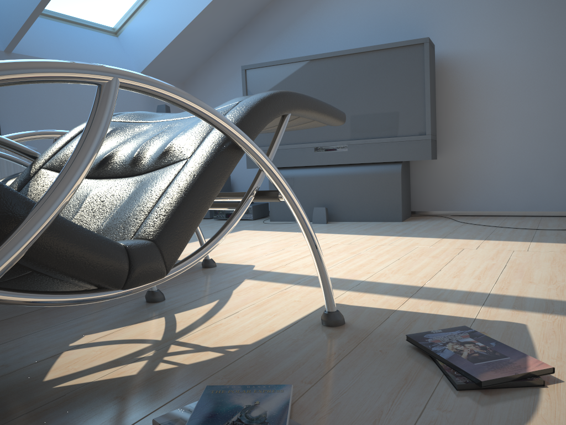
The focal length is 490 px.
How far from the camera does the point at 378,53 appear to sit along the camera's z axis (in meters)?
4.01

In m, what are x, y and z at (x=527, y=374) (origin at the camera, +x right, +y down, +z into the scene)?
(0.53, 0.35, 1.06)

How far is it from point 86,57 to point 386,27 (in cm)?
276

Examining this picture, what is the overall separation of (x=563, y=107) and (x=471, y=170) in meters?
0.82

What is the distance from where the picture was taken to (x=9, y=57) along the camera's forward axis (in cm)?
387

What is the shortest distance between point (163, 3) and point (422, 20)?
244 cm

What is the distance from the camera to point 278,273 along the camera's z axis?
2.31 m

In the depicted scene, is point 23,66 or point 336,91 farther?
point 336,91

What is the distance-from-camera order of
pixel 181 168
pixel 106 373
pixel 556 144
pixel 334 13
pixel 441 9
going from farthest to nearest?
1. pixel 334 13
2. pixel 441 9
3. pixel 556 144
4. pixel 106 373
5. pixel 181 168

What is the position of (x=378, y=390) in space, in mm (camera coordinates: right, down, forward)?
(208, 389, 1070)

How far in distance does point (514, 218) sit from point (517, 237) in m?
1.02

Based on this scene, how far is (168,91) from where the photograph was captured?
0.88 m

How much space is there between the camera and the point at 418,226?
3688 mm

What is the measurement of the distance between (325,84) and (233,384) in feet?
11.4

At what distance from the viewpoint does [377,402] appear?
102cm

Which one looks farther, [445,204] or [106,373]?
[445,204]

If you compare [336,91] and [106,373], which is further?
[336,91]

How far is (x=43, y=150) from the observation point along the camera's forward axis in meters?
4.12

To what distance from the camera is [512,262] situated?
2.30 m

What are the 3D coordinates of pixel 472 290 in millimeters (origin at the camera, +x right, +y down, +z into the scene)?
(709, 293, 1836)

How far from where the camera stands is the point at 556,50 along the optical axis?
148 inches

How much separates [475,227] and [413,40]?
1548 millimetres

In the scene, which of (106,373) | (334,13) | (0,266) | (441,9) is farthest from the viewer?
(334,13)
